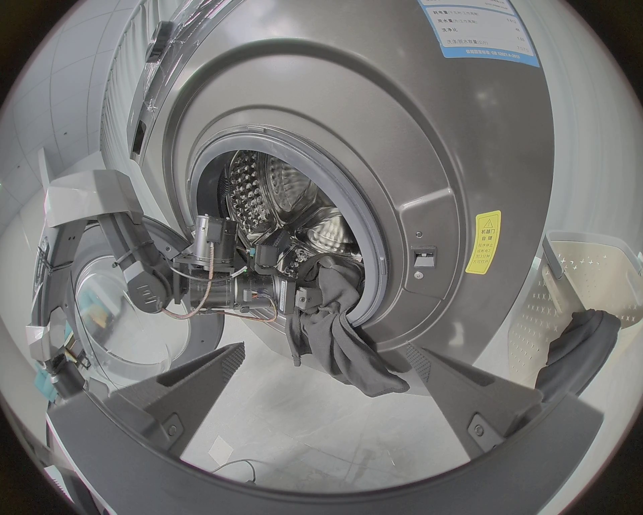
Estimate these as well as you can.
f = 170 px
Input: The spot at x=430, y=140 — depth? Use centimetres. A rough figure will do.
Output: About 8 centimetres.
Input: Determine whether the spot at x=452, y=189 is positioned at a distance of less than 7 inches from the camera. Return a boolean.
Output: True
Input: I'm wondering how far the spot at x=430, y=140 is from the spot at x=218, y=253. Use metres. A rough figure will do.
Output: About 0.23 metres.
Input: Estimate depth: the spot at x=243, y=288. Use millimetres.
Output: About 212 millimetres.
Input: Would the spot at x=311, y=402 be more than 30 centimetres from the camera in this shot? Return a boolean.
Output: True
